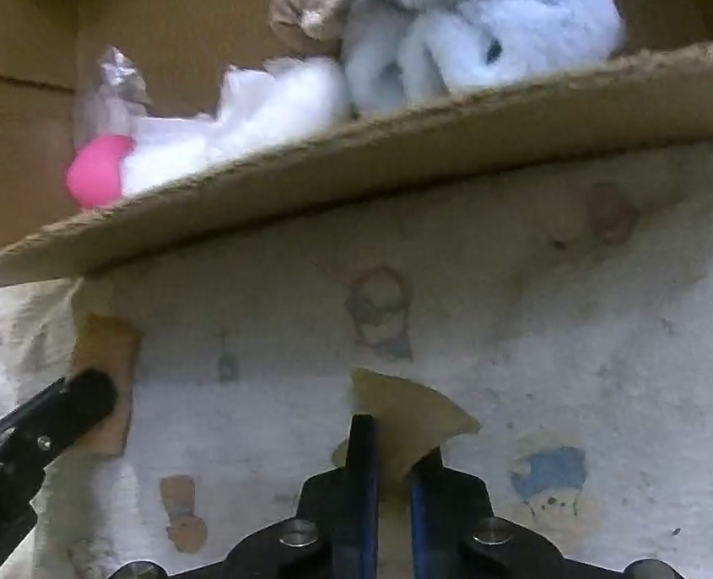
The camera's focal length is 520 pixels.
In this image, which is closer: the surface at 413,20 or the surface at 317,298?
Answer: The surface at 413,20.
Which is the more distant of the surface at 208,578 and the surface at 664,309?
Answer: The surface at 664,309.
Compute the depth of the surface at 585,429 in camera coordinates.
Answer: 0.110 meters.
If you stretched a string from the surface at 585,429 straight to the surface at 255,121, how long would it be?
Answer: 0.109 meters.
